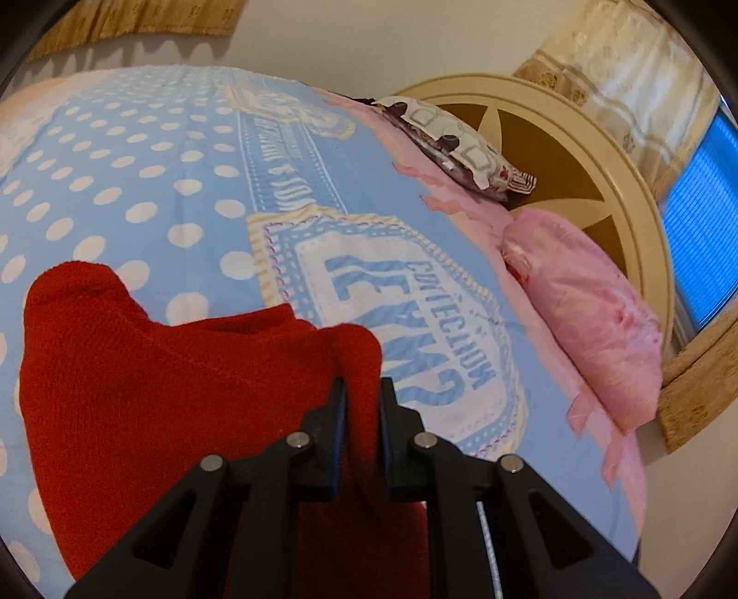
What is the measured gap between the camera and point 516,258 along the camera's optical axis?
484 mm

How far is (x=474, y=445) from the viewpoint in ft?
0.72

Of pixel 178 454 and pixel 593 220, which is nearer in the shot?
pixel 178 454

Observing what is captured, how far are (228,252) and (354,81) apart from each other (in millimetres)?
1997

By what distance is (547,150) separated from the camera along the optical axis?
2.402 ft

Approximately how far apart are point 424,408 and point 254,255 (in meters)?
0.19

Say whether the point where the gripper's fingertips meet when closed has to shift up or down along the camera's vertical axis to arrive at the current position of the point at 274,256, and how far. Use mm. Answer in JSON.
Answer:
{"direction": "up", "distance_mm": 85}

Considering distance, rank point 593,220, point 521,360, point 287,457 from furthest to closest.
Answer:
point 593,220, point 521,360, point 287,457

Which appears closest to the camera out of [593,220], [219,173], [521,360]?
[219,173]

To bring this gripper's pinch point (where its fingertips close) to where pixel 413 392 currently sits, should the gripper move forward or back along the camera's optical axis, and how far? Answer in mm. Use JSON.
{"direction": "forward", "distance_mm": 94}

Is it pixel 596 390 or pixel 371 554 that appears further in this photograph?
pixel 596 390

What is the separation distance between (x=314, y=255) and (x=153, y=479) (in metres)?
0.22

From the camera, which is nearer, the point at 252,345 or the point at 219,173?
the point at 252,345

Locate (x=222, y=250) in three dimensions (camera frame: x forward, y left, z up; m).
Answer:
(0.206, 0.112, 0.053)

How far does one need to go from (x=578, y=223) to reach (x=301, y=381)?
102.2 cm

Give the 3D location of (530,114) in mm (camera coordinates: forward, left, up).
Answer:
(735, -660, 776)

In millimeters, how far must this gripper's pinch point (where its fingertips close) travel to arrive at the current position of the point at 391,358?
106

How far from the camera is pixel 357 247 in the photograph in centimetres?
29.5

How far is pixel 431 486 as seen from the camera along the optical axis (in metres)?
0.06

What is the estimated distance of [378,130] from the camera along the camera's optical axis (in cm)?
68.0

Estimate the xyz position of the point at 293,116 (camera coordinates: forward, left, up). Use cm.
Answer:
(45.4, 13.5, 39.9)

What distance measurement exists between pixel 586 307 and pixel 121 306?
64.4cm

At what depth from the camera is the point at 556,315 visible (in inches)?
17.43

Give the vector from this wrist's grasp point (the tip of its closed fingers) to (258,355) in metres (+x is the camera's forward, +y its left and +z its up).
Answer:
(0.016, 0.055, 0.012)

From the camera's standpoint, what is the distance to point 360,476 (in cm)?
9.2

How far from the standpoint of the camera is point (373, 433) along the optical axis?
0.316ft

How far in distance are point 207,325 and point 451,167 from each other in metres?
0.80
